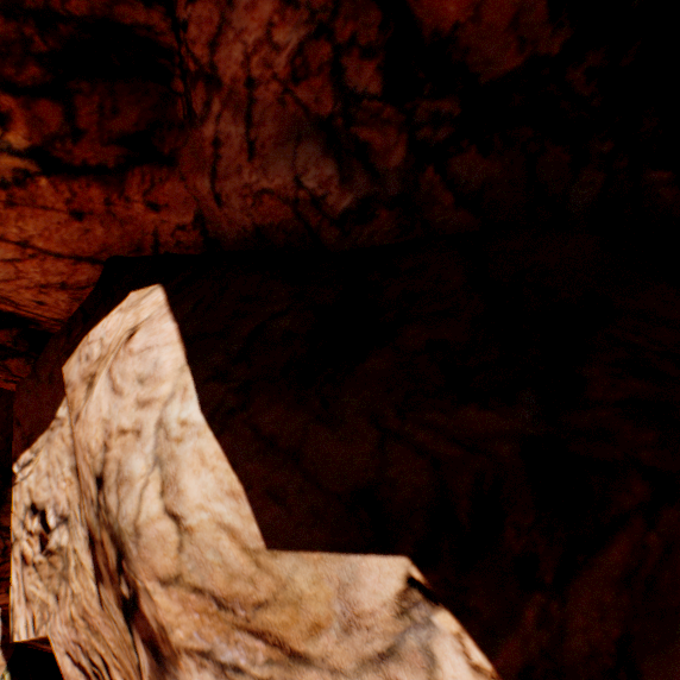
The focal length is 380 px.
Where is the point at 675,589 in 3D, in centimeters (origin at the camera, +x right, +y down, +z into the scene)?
(239, 177, 270)

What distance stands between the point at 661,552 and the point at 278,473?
3.02 m

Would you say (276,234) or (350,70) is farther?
(276,234)

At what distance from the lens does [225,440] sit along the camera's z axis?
3948 millimetres

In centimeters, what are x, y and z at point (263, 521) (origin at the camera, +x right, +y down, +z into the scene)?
(-73, 174, 366)

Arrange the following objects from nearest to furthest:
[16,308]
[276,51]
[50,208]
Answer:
[276,51], [50,208], [16,308]

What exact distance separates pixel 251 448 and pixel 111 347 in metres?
3.31

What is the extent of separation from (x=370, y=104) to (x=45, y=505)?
27.6 ft

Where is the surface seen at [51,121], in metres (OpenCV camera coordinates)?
(-3.76, -2.84, 4.97)

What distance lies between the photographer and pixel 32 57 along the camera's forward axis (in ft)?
15.1

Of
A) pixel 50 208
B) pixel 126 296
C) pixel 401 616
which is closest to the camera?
pixel 401 616

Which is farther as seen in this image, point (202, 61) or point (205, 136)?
point (205, 136)

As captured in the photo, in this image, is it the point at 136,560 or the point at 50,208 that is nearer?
the point at 136,560

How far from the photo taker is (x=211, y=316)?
198 inches

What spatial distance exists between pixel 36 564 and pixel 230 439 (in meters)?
5.74

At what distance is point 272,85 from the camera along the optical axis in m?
4.27

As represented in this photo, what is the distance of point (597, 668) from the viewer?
9.14ft

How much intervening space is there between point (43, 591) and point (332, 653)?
5810 mm

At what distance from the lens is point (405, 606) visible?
3188mm

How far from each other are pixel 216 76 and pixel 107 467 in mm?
4878

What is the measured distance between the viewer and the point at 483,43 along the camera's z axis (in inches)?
155

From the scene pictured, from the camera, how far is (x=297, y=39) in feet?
13.1

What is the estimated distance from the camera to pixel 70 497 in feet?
21.3
